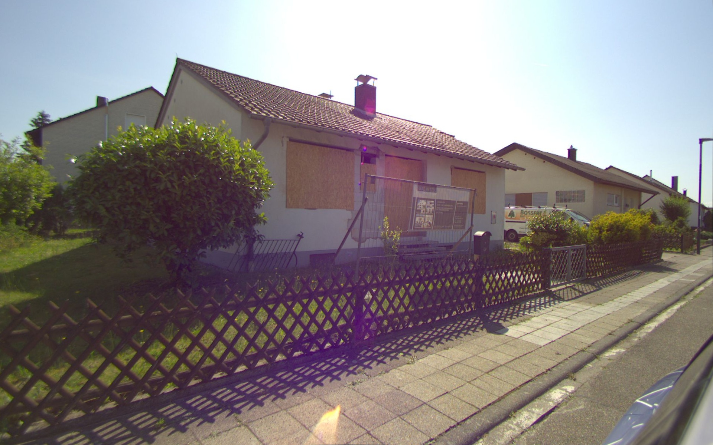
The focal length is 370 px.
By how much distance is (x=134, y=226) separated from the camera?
475 cm

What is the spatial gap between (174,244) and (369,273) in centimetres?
409

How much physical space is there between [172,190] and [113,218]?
776 millimetres

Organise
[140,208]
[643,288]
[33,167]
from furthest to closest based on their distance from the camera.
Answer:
1. [643,288]
2. [33,167]
3. [140,208]

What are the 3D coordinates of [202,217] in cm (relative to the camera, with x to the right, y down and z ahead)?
(-208, 0, 514)

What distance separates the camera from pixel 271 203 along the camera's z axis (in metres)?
8.63

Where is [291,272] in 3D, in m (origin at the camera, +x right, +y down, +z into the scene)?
(-1.25, 1.08, 7.67)

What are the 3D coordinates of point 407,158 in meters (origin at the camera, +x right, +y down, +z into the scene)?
(1.82, -1.89, 12.04)

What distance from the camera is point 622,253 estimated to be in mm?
12227

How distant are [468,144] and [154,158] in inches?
551

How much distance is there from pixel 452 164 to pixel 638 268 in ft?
20.8

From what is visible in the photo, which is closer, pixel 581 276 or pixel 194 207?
pixel 194 207

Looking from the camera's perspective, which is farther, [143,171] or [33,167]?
[33,167]

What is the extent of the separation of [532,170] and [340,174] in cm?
2053

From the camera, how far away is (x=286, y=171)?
8.90m

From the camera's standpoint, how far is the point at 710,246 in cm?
2030

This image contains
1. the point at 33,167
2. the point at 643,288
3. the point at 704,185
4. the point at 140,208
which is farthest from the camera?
the point at 704,185

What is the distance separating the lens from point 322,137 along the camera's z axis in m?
9.58

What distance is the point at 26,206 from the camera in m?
6.87

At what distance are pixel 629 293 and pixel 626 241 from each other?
5.78 metres

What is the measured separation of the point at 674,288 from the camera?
26.4 ft

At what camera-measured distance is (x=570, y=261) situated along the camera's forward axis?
9288mm

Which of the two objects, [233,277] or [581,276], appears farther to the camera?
[581,276]
